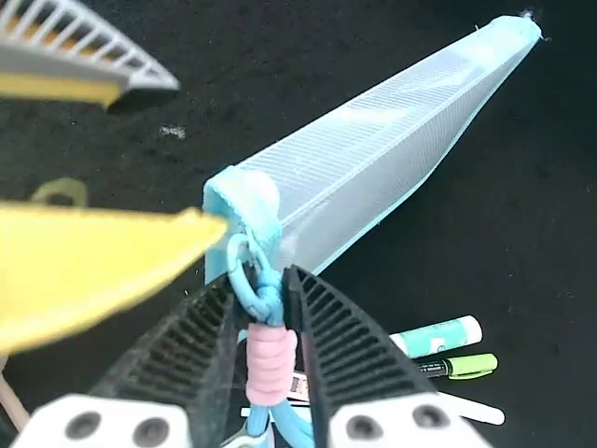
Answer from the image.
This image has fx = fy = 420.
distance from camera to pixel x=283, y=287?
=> Approximately 133 mm.
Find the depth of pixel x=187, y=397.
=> 84 mm, roughly.
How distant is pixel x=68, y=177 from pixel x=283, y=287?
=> Close to 221 mm.
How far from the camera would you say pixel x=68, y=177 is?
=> About 289 mm.
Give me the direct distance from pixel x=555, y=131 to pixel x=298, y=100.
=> 208 mm or so.
